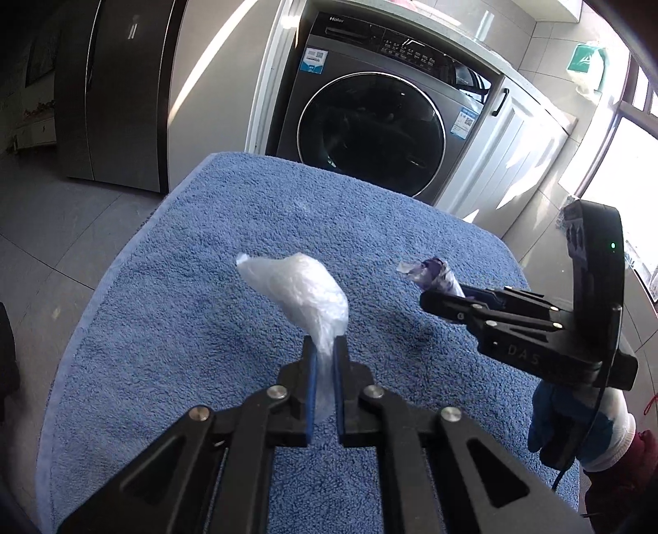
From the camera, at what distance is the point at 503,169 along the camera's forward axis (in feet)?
2.380

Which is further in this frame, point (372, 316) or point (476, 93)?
point (476, 93)

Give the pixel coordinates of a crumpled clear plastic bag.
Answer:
(302, 288)

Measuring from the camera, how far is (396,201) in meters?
0.378

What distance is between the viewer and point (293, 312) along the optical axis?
11.9 centimetres

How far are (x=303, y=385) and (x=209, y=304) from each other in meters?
0.130

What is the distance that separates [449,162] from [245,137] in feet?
2.239

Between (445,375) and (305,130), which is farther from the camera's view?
(305,130)

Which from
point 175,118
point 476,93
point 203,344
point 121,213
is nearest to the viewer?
point 203,344

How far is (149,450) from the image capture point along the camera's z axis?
0.045 meters

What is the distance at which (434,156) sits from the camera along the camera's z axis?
0.704 meters

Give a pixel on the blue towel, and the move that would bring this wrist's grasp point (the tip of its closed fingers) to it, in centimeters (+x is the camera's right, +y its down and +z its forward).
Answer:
(206, 255), offset (-10.7, -5.4, 7.8)

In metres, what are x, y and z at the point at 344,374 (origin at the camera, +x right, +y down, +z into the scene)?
(0.007, 0.037, 0.090)

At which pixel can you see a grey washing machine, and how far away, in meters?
[378,115], 0.638 meters

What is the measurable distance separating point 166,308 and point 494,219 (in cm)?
115.3

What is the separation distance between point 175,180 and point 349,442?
3.352ft

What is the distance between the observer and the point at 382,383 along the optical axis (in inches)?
6.97

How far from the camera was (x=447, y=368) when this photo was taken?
0.658 feet

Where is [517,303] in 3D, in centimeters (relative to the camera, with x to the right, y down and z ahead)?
(16.1, 2.2, 16.7)

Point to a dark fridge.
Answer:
(119, 95)

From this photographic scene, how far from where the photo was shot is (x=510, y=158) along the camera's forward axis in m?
0.685

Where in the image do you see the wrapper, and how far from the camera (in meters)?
(432,273), 0.185 meters
